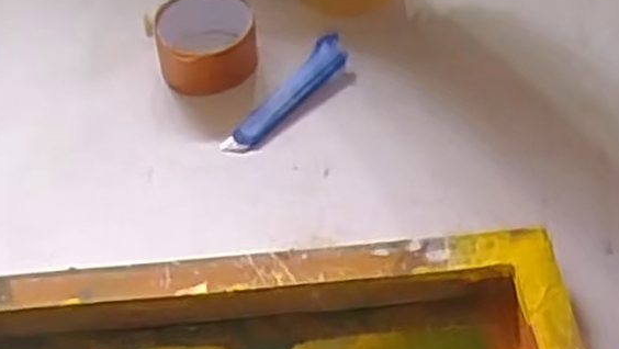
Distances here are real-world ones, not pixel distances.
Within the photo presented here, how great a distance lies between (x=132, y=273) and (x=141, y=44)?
0.259 meters

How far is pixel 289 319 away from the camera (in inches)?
22.41

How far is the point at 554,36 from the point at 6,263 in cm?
48.3

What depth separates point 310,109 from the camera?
67.6 centimetres

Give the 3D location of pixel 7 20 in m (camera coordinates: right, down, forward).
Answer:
(-0.269, -0.137, 0.742)

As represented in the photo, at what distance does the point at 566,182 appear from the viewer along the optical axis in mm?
641

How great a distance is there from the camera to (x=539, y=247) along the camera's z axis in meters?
0.562

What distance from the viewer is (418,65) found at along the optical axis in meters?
0.724

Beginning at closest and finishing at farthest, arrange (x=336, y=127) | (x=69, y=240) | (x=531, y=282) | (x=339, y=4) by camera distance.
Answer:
1. (x=531, y=282)
2. (x=69, y=240)
3. (x=336, y=127)
4. (x=339, y=4)

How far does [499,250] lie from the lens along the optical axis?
0.560 m

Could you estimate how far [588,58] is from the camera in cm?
72.3

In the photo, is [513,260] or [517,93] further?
[517,93]

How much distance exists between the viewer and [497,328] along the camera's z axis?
1.822 feet

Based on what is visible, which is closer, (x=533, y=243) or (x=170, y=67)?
(x=533, y=243)

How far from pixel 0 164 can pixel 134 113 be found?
0.363 feet

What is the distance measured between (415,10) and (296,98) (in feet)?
0.500

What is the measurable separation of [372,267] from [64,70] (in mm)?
330

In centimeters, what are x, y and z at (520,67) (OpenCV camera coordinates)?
(17.8, -9.0, 72.0)

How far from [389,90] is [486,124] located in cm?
8.3

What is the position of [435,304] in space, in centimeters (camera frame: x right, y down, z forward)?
(8.2, 8.4, 56.8)

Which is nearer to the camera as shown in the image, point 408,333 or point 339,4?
point 408,333

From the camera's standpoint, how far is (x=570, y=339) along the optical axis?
1.751ft

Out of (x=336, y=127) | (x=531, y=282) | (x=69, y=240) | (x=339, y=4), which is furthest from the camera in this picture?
(x=339, y=4)
